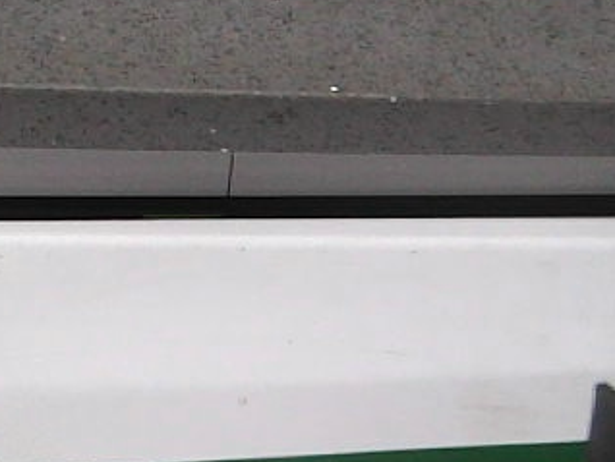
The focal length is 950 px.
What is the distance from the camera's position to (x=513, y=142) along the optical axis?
0.506 meters

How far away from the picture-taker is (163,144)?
1.572ft

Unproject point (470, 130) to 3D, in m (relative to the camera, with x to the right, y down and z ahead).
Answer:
(0.084, -0.052, 0.496)

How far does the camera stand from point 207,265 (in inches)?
20.06

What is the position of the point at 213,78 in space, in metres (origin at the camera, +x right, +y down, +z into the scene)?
(-0.046, -0.074, 0.464)

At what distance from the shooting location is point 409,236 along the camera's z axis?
0.542 m

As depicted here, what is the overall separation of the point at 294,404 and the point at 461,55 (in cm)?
20.0

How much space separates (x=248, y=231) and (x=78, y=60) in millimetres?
133

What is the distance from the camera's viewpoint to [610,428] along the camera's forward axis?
11.0 centimetres

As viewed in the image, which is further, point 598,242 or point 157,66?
point 598,242

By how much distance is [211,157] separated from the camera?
1.653ft

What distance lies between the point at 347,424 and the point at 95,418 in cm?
11.9

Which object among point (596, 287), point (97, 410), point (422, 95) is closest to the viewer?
point (97, 410)

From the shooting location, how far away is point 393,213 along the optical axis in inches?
21.67

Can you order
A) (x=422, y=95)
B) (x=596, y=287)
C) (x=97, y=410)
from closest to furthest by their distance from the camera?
1. (x=97, y=410)
2. (x=422, y=95)
3. (x=596, y=287)

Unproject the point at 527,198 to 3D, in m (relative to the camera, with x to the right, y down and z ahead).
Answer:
(0.129, -0.019, 0.565)

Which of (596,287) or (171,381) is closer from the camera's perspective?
(171,381)

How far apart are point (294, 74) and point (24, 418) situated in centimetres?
20.9

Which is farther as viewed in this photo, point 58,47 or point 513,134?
point 513,134

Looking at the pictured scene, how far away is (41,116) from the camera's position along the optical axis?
0.456 meters

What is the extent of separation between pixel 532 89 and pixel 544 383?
0.490 ft

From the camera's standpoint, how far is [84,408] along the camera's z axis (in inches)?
17.43

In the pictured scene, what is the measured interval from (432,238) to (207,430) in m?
0.178
